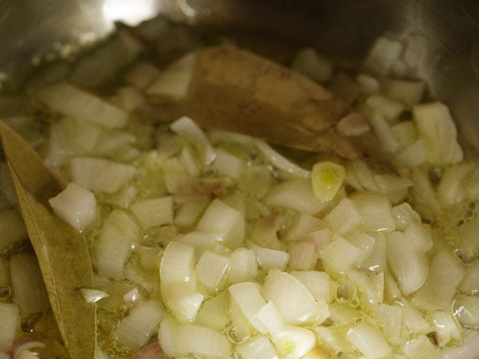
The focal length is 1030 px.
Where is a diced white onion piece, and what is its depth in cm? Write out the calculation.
Location: (81, 105)
Edge pixels: (39, 90), (126, 121)
Size in pixels = √((126 - 39)² + (121 - 90)²) = 92 px
Real size ≈ 2.4 cm
Depth = focal length × real size / size in pixels = 1030 × 2.4 / 92 = 26.9 cm
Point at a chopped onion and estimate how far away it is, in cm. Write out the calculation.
Location: (116, 243)
Edge pixels: (107, 276), (124, 211)
Size in pixels = √((124 - 107)² + (276 - 211)²) = 67 px
Real size ≈ 1.6 cm
Depth = focal length × real size / size in pixels = 1030 × 1.6 / 67 = 24.6 cm
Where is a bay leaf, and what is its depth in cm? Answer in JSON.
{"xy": [54, 250], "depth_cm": 23.9}
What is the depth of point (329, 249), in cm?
24.2
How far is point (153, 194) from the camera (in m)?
0.259
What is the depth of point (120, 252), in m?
0.245
